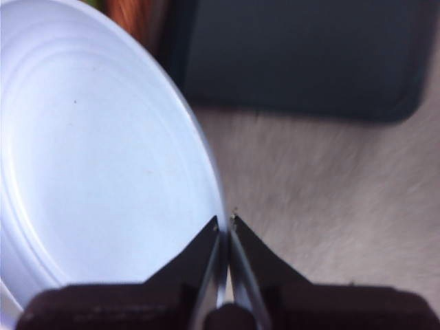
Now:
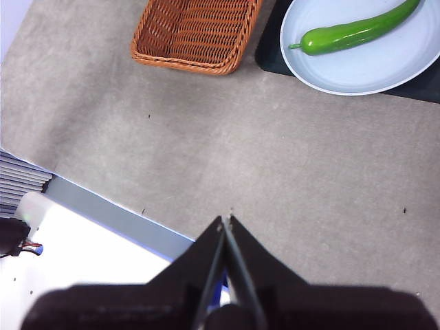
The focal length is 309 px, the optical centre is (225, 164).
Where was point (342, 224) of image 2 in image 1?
hidden
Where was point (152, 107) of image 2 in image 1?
hidden
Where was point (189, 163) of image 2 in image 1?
hidden
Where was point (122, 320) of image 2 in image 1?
on the gripper
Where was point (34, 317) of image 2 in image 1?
on the gripper
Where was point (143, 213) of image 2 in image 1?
hidden
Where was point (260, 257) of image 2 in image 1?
on the gripper
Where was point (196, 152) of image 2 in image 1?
hidden
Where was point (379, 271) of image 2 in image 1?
out of view
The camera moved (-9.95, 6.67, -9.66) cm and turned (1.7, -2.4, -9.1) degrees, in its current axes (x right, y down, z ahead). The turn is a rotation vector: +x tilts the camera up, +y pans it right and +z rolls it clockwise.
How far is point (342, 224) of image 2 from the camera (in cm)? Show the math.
Match in image 1: hidden, so can't triangulate
Estimated depth ≈ 36.1 cm
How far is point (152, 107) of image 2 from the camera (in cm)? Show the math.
Match in image 1: hidden, so can't triangulate
Estimated depth ≈ 52.2 cm
